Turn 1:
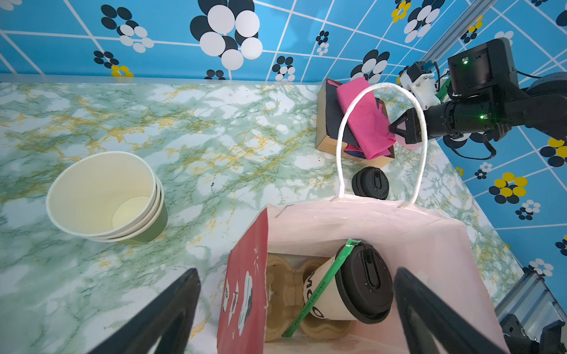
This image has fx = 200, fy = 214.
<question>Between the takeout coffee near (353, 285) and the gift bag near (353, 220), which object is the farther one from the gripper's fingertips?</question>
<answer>The takeout coffee.</answer>
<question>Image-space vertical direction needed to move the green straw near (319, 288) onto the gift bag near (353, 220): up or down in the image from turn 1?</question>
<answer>Up.</answer>
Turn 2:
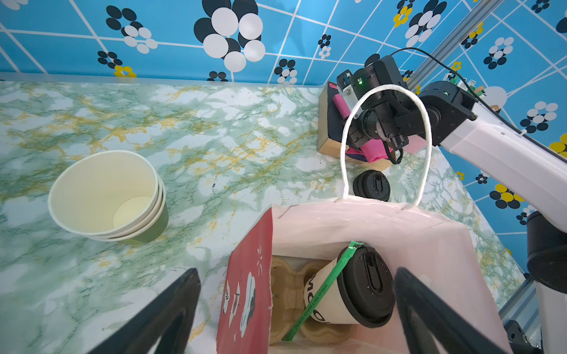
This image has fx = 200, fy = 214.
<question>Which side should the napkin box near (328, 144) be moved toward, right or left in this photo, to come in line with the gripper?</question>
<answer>Left.</answer>
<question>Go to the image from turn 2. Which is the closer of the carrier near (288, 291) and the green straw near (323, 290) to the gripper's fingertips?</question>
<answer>The green straw.</answer>
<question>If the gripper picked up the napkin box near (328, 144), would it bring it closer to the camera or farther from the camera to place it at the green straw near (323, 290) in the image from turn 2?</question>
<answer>Closer.</answer>
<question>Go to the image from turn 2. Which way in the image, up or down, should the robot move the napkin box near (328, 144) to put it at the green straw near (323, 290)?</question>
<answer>Down.</answer>
